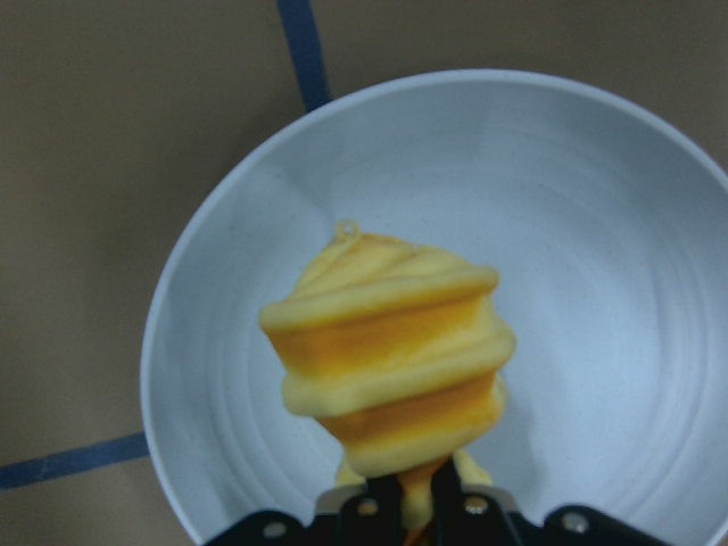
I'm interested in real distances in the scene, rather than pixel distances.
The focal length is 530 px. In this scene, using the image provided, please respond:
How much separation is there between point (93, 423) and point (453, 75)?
17.4 cm

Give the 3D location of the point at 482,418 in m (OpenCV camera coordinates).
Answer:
(0.026, 0.033, 0.119)

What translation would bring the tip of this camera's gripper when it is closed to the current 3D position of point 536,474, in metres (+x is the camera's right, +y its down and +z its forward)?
(0.053, 0.019, 0.041)

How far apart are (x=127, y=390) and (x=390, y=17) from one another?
15.7cm

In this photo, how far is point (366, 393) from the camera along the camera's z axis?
111mm

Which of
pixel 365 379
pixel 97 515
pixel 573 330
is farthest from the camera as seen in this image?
pixel 97 515

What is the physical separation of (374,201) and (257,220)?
0.125 ft

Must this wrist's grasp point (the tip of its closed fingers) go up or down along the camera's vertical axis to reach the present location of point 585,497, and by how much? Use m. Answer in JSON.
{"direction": "down", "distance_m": 0.028}

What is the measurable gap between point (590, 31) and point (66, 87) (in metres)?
0.16

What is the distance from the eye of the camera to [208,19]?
0.16 metres

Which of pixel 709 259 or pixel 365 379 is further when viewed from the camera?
pixel 709 259

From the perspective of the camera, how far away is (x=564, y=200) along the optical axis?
0.17 metres

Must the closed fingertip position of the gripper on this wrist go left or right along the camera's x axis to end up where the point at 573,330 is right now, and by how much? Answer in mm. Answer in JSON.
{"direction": "right", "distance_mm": 61}

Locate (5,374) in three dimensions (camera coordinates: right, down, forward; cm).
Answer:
(-13.1, 3.7, 19.1)

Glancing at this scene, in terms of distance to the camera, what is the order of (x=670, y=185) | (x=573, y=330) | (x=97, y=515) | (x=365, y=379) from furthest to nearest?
(x=97, y=515) → (x=573, y=330) → (x=670, y=185) → (x=365, y=379)

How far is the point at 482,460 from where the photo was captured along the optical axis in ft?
0.65

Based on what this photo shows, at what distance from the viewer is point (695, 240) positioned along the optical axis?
0.17 meters

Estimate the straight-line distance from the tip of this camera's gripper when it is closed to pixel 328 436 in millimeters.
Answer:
43

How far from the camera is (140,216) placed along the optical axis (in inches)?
6.96

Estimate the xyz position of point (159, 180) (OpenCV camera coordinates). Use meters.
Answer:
(-0.068, -0.030, 0.174)

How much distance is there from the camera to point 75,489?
0.667ft

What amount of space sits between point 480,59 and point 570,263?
73mm

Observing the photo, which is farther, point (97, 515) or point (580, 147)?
point (97, 515)

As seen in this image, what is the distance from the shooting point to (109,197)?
6.89 inches

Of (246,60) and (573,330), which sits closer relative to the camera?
(246,60)

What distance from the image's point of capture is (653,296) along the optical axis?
0.18 m

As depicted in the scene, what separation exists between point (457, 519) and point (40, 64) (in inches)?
6.94
